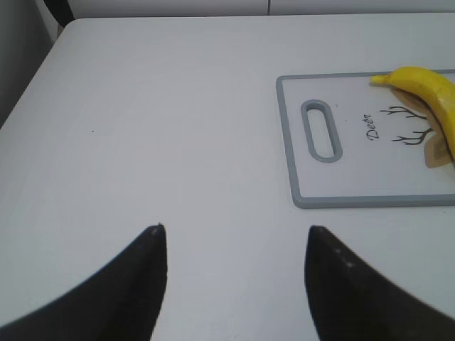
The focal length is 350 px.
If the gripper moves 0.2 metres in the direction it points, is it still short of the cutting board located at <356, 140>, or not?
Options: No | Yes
Yes
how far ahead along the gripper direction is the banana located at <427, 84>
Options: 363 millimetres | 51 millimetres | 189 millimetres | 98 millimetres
363 millimetres
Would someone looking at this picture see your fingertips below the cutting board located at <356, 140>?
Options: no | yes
yes
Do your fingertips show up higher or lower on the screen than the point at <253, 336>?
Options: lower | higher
higher
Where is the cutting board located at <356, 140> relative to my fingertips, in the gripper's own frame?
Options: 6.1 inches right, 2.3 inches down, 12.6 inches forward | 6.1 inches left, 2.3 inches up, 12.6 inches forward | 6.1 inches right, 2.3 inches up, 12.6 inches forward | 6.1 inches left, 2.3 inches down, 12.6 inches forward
6.1 inches right, 2.3 inches down, 12.6 inches forward
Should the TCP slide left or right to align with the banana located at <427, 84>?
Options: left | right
right
